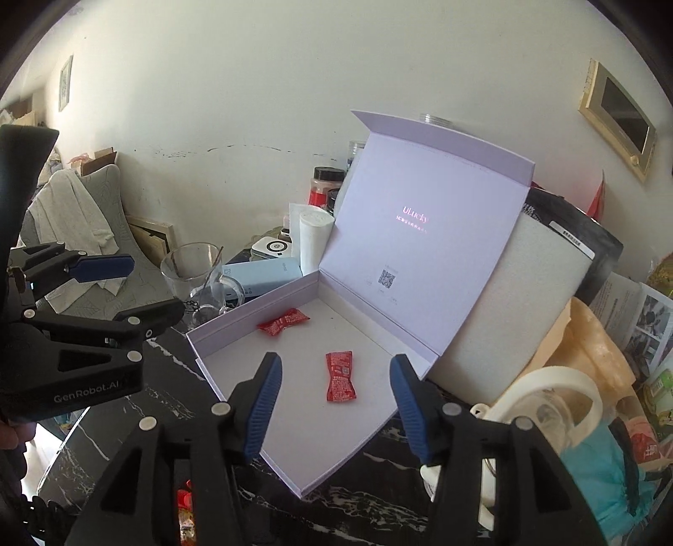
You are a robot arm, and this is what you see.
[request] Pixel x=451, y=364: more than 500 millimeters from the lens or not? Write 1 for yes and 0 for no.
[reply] 0
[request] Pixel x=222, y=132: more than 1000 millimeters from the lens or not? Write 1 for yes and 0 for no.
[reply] 0
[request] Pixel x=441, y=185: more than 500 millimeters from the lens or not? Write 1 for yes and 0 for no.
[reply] 0
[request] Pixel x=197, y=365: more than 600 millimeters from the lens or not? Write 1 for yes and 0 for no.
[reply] 0
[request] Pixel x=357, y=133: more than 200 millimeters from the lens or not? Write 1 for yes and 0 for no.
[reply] 1
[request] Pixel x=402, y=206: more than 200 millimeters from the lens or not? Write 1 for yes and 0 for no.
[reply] 1
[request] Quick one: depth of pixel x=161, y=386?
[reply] about 265 millimeters
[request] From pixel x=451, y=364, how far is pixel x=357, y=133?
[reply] about 429 millimeters
